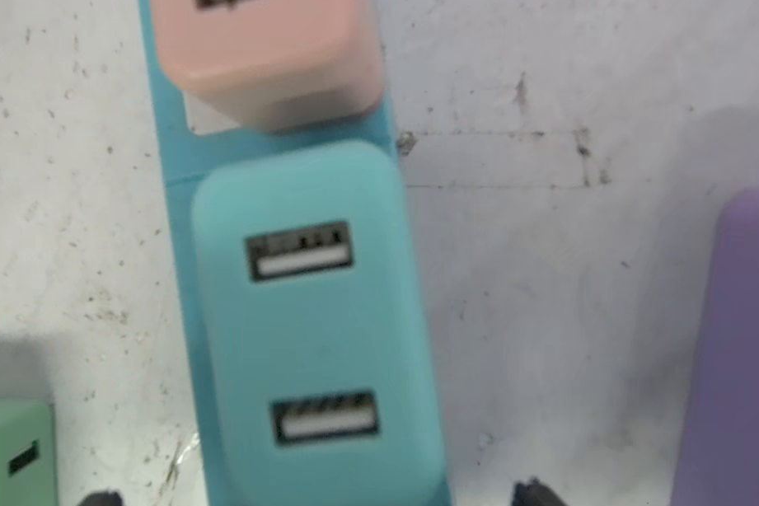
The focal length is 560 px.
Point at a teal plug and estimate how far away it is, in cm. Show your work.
Location: (325, 385)
Edge pixels: (211, 352), (424, 319)
Size in the image = sqrt((424 - 211)**2 + (352 - 319)**2) = 216 px
Physical size ~ 2.5 cm
Depth = focal length * physical size / size in the image = 560 * 2.5 / 216 = 6.5 cm
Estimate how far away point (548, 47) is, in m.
0.13
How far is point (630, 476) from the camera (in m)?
0.13
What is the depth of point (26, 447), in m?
0.14
